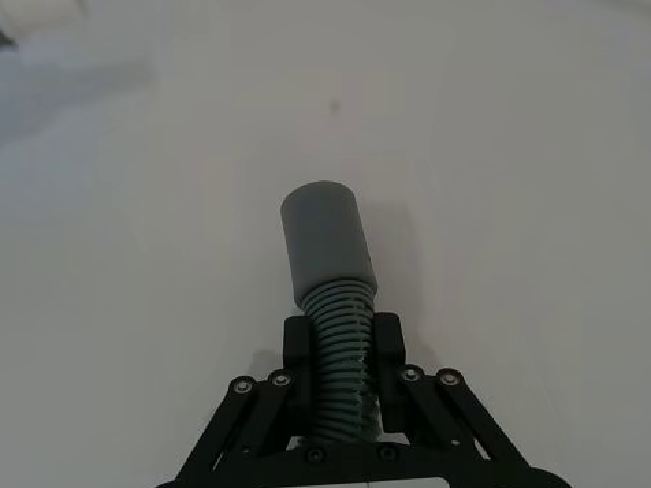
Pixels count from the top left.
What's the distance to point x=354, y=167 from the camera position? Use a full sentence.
Along the camera's viewing axis, point x=354, y=167 is 8.8 in out.
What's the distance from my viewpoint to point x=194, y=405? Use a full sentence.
The camera sees point x=194, y=405 at a depth of 7.2 in.
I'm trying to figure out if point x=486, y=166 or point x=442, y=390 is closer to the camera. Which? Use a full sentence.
Between point x=486, y=166 and point x=442, y=390, the one that comes first in depth is point x=442, y=390.
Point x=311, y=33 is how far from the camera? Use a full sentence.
The camera depth at point x=311, y=33 is 10.0 in.
